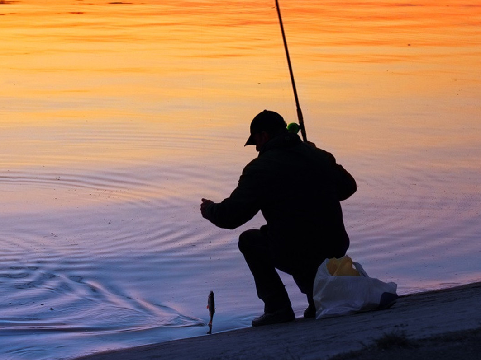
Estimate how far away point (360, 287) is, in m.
10.219
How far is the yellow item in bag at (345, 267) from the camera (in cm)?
1020.3
